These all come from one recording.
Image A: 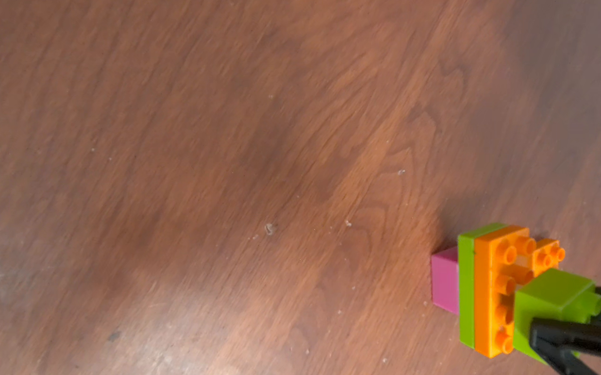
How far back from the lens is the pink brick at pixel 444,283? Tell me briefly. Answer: I'd estimate 194 mm.
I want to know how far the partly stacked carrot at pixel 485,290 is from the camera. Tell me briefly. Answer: Somewhere near 169 mm.
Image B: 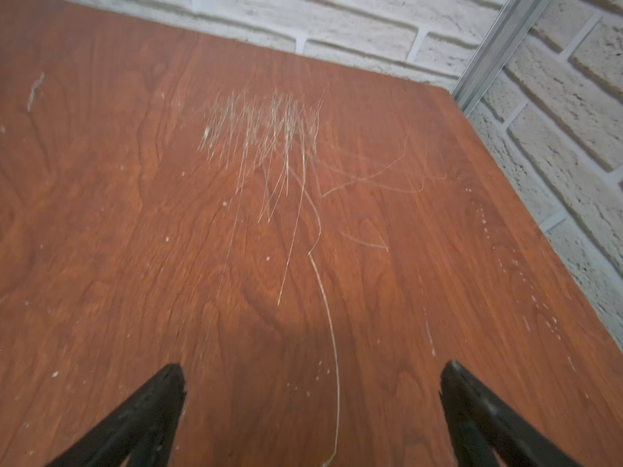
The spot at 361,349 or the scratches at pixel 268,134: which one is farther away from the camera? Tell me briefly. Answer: The scratches at pixel 268,134 is further away.
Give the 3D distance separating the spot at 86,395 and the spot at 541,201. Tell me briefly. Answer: Estimated: 448 mm.
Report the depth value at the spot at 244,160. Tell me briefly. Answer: Around 227 mm.
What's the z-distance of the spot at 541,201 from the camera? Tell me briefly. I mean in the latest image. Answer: That's 319 mm.
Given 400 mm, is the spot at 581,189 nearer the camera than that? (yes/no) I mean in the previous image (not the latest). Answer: Yes
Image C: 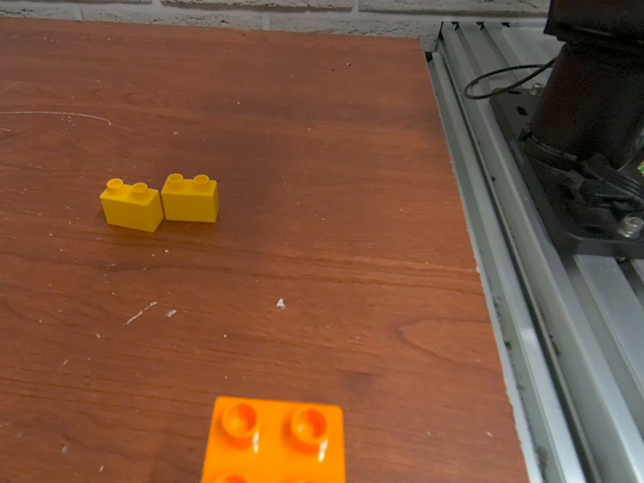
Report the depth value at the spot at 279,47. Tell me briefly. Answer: Depth: 481 mm.
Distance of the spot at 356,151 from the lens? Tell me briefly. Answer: Close to 330 mm.
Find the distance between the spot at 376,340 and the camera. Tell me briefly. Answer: It's about 201 mm away.
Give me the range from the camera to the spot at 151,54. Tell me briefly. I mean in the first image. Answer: Somewhere near 126 mm.
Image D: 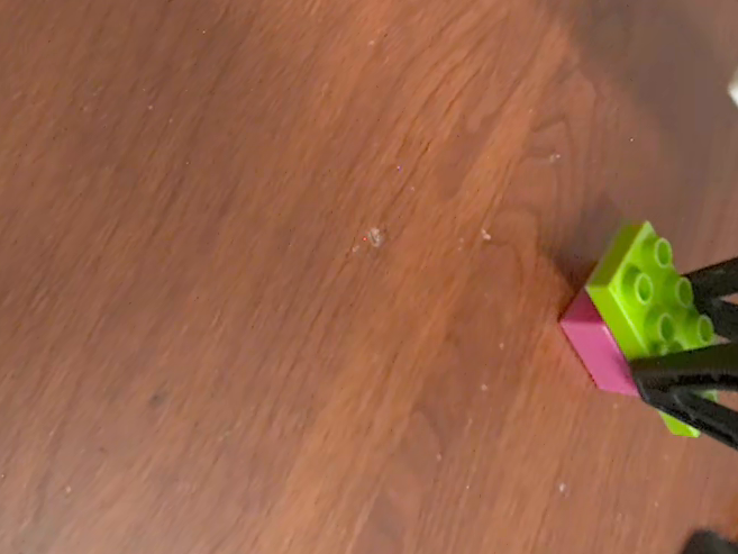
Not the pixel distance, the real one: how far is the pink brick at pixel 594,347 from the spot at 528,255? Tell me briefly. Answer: It comes to 38 mm.
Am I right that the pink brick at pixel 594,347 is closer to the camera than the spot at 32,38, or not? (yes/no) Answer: No
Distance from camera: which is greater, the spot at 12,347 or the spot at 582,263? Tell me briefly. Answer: It would be the spot at 582,263.
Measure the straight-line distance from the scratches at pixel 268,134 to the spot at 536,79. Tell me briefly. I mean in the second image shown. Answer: Around 354 mm.
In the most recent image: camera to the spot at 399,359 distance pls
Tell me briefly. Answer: Looks like 237 mm.
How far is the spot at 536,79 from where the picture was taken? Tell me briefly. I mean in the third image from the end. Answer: That's 331 mm.
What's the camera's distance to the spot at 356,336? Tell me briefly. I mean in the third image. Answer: It's roughly 201 mm from the lens.
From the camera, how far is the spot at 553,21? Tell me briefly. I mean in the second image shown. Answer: Around 315 mm.
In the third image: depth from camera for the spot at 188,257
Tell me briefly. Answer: 230 mm or so.
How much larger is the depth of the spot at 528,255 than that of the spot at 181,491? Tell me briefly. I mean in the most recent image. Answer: It's 64 mm deeper.
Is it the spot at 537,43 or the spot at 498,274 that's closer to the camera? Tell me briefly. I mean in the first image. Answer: The spot at 498,274.
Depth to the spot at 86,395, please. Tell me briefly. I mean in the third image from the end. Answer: 126 mm, roughly.
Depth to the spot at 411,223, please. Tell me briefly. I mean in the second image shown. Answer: The depth is 235 mm.
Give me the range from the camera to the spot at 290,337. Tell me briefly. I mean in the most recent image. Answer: It's 216 mm away.
